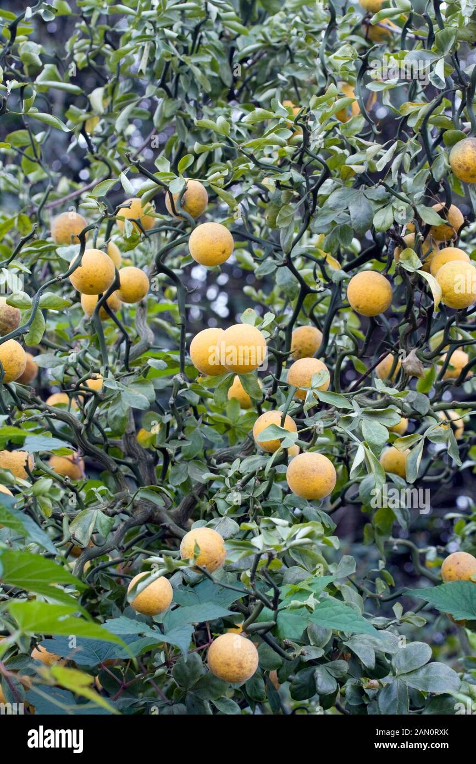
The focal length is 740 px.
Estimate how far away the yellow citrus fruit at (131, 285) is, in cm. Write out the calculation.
Endpoints: (132, 266), (132, 304)
Physical size ≈ 5.7 cm
Apparent size = 304 - 266 = 38 px
Depth = focal length * physical size / apparent size = 740 * 5.7 / 38 = 111.0 cm
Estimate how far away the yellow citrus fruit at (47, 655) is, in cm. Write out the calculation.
Endpoints: (34, 647), (64, 664)
Physical size ≈ 4.3 cm
Apparent size = sqrt((64 - 34)^2 + (664 - 647)^2) = 34 px
Depth = focal length * physical size / apparent size = 740 * 4.3 / 34 = 93.6 cm
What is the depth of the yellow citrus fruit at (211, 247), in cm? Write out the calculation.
Endpoints: (188, 244), (234, 244)
Physical size ≈ 6.3 cm
Apparent size = 234 - 188 = 46 px
Depth = focal length * physical size / apparent size = 740 * 6.3 / 46 = 101.3 cm
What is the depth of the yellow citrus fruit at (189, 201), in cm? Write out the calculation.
Endpoints: (165, 199), (208, 199)
Physical size ≈ 6.2 cm
Apparent size = 208 - 165 = 43 px
Depth = focal length * physical size / apparent size = 740 * 6.2 / 43 = 106.7 cm
